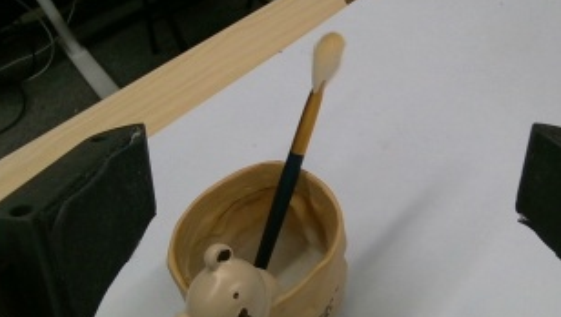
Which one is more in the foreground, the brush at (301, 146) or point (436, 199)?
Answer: The brush at (301, 146).
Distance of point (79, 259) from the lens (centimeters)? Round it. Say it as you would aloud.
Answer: Seven centimetres.
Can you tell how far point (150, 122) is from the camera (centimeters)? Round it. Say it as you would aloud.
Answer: Thirty-six centimetres.
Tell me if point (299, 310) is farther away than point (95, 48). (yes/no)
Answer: No.
